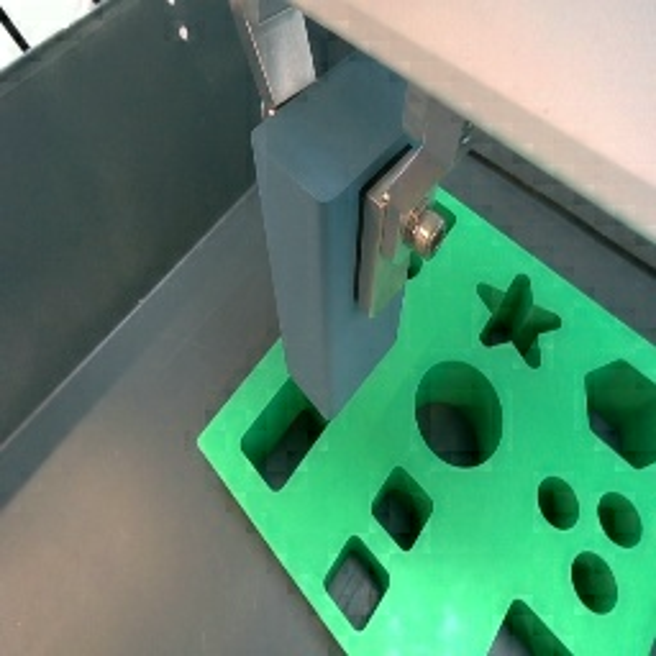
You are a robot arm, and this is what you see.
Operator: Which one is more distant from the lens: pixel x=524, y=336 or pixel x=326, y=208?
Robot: pixel x=524, y=336
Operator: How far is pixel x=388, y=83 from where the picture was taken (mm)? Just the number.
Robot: 129
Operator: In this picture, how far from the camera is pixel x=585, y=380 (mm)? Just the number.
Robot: 254
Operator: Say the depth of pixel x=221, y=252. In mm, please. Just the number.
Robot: 364
